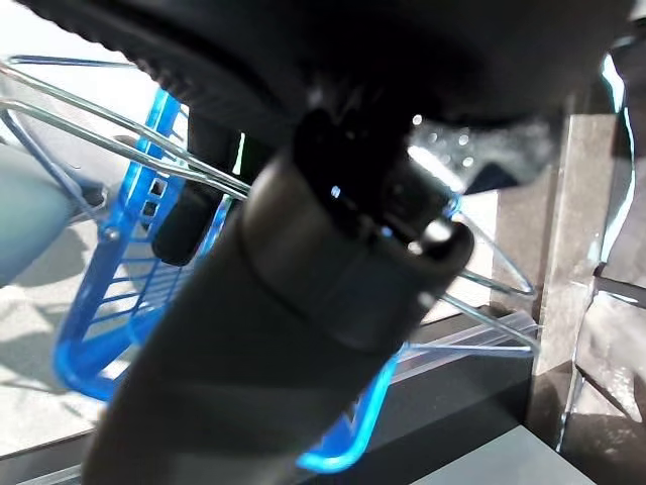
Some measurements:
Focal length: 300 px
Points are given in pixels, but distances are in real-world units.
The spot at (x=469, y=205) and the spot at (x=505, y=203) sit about 9 cm from each other.
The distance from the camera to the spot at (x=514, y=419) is 77 cm.
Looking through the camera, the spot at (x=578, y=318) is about 76 cm away.
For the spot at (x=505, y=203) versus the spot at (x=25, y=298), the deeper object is the spot at (x=505, y=203).
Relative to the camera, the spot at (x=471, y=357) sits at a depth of 65 cm.
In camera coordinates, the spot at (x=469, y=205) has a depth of 73 cm.
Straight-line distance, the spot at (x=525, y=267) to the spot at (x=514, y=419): 39 cm.
